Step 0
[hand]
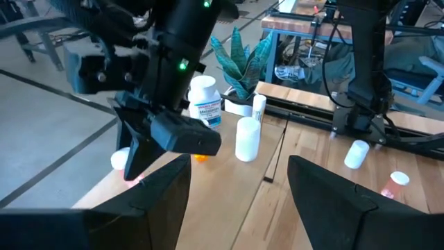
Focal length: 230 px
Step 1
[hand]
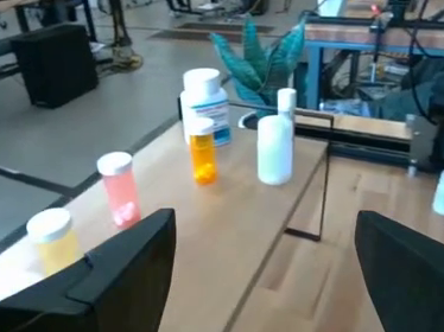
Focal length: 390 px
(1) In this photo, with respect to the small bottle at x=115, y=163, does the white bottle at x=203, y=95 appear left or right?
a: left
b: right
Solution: b
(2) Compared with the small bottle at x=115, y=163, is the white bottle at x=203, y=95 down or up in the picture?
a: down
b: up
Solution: b
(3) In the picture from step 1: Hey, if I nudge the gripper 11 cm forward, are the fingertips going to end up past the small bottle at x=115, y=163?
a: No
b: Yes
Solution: a
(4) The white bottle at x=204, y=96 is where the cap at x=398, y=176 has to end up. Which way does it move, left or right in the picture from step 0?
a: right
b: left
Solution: b
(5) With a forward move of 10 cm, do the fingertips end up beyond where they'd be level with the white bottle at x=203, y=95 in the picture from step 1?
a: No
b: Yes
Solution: a
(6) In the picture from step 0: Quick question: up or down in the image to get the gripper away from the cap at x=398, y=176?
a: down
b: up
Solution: b
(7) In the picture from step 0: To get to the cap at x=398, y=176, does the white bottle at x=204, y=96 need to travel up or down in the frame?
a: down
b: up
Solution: a
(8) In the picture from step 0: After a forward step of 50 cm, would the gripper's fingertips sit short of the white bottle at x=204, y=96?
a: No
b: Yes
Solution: a
